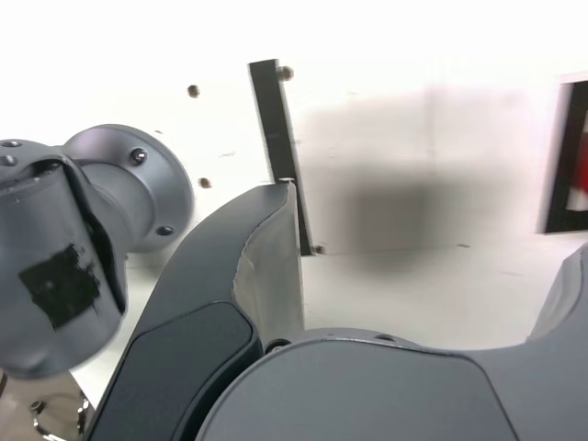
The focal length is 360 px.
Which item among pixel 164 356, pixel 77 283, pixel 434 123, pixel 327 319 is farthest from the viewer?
pixel 327 319

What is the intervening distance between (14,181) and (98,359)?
0.30 metres

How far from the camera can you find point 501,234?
266 millimetres

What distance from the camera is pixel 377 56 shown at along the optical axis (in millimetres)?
218

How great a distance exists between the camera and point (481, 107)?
0.23 meters

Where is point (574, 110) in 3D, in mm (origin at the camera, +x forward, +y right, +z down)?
(220, 175, -68)

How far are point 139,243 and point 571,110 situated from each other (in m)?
0.31

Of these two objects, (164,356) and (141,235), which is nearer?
(164,356)

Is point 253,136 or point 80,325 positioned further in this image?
point 253,136

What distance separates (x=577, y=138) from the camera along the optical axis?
22.7cm

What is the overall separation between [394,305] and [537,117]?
0.17 m

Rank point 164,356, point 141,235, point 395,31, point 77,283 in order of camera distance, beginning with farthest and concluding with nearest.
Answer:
1. point 141,235
2. point 395,31
3. point 77,283
4. point 164,356

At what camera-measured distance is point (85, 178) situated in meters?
0.20

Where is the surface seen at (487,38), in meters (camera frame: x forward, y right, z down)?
(0.207, 0.114, -0.107)

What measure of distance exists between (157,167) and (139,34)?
3.39 inches

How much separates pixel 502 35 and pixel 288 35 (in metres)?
0.12

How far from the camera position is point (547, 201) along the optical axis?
0.25m

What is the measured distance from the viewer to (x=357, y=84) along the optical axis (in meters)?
0.23

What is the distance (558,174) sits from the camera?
0.786ft

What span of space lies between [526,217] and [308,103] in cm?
17.7

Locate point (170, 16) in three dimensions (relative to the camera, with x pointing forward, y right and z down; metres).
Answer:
(0.220, -0.075, -0.127)

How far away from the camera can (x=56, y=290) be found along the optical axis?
0.18m

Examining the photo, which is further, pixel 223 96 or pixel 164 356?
pixel 223 96
